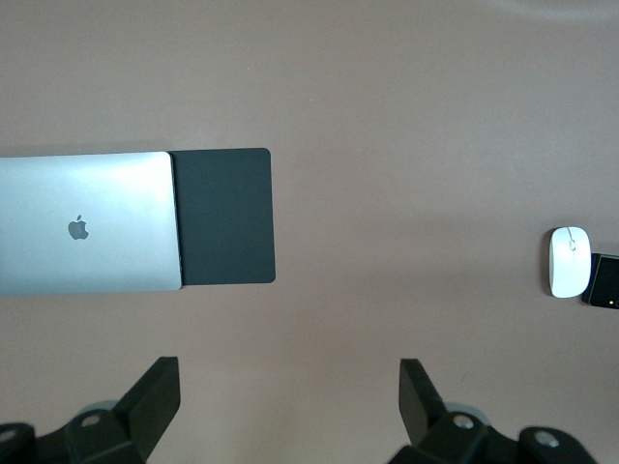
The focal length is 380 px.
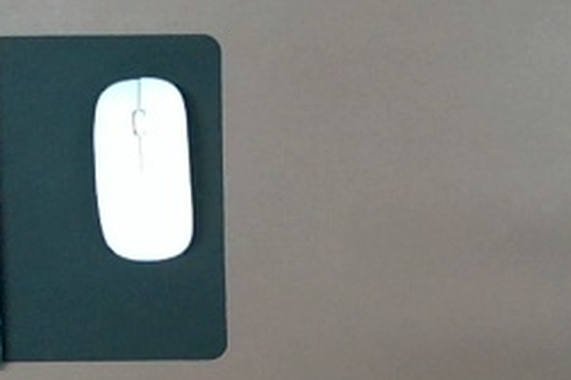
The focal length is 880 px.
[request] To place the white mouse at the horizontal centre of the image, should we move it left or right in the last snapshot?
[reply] right
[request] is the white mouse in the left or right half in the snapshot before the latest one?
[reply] right
